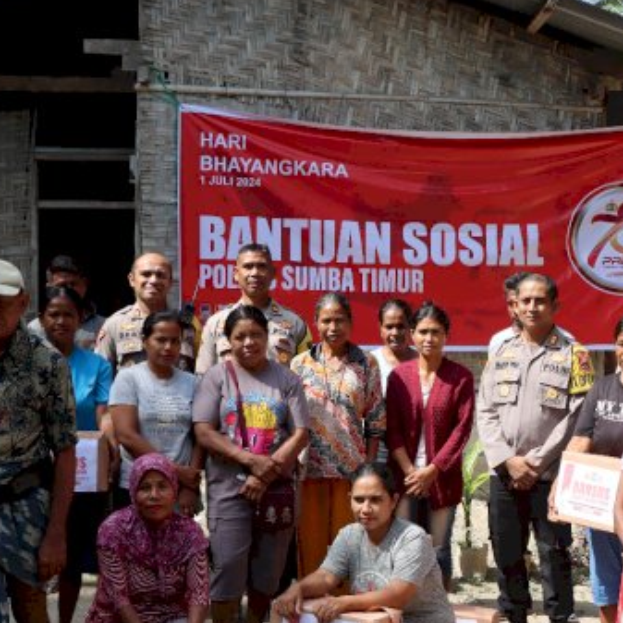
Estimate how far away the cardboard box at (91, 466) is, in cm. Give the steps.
Opposite edges: (91, 432), (91, 493)
Actual span: about 28.0 cm
Apparent span = 493 - 432 = 61 px
Focal length: about 1190 px
Distance = focal length * actual span / apparent span = 1190 * 28.0 / 61 = 546.2 cm
